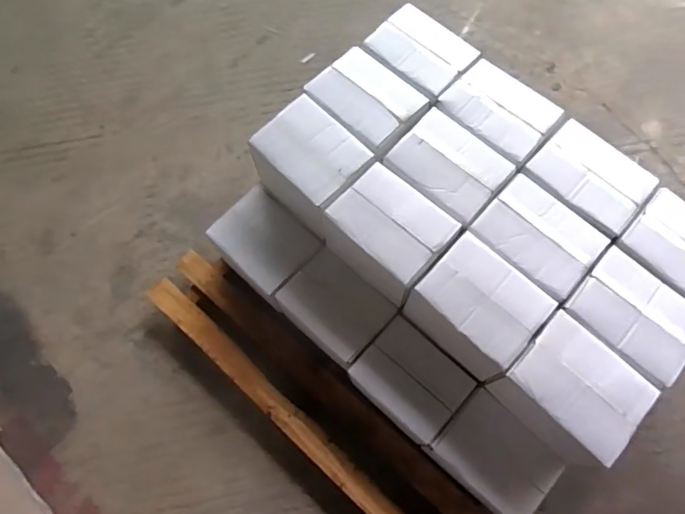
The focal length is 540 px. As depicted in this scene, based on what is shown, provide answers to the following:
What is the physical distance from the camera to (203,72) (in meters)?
1.769

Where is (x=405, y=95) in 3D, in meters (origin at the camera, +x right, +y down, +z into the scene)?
(0.137, -0.349, 1.168)

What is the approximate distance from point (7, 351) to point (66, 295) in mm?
221

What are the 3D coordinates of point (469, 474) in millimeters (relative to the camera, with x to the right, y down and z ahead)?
(265, 455, 1127)

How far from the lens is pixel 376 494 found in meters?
1.254

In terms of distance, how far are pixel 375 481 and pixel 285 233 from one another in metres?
0.615

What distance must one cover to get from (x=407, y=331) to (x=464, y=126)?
0.458 m

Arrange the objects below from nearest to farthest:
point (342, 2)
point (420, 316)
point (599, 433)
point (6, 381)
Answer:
1. point (599, 433)
2. point (420, 316)
3. point (6, 381)
4. point (342, 2)

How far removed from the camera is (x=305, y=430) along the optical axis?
129.4 centimetres

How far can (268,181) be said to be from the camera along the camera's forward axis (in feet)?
4.149

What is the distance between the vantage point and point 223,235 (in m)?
1.263

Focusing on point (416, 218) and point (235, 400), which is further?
point (235, 400)

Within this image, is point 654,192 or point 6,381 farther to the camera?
point 6,381

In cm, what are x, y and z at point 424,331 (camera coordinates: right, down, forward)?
(17.9, 16.2, 117.4)

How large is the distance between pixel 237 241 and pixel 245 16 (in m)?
0.953

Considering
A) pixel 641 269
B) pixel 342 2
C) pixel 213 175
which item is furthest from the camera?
pixel 342 2

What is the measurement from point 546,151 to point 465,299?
37.8cm

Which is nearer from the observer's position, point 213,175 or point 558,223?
point 558,223

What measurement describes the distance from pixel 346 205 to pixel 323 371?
0.459 m

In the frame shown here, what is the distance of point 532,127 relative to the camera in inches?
45.39

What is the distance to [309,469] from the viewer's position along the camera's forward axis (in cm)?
132.5

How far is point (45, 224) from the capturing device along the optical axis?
5.132 ft

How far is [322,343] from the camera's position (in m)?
1.199
